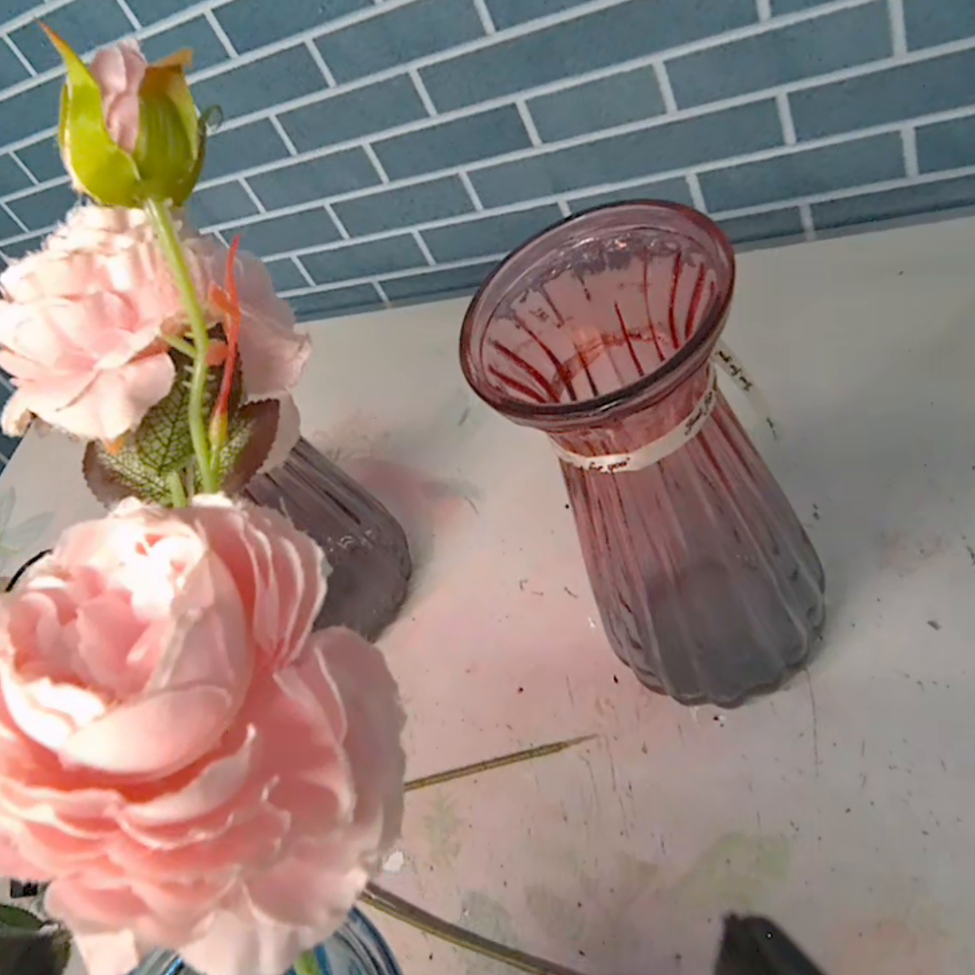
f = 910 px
> What's farther from the viewpoint: the vase at x=715, y=602 or the pink bloom at x=89, y=318? Reply in plain English.
The vase is further.
> Looking at the picture, what's the actual width of the pink rose at x=179, y=736? Reply in plain English.
Just about 7.4 cm.
> The pink rose at x=179, y=736 and the vase at x=715, y=602: distance? Reply in plain English.
My estimate is 30.6 cm.
